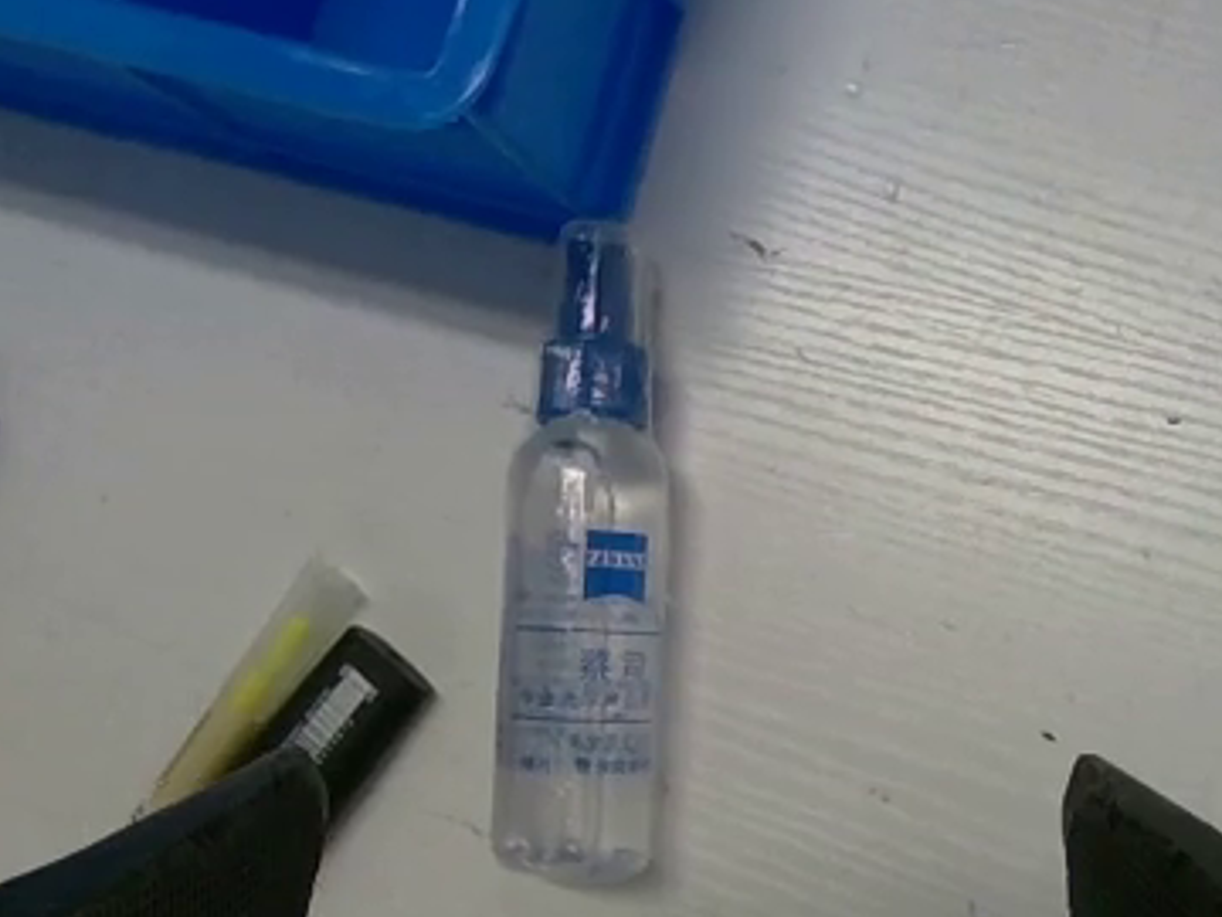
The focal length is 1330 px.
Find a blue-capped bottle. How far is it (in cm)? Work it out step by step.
Position in the image: (588, 473)
Opposite edges: (573, 881), (604, 226)
Size in the image = √((604 − 573)² + (881 − 226)²) = 656 px
Physical size ≈ 13.1 cm
Distance from the camera = focal length × physical size ÷ size in the image = 1330 × 13.1 ÷ 656 = 26.6 cm
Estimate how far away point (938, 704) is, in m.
0.271
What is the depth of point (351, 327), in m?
0.302
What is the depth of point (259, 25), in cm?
28.7
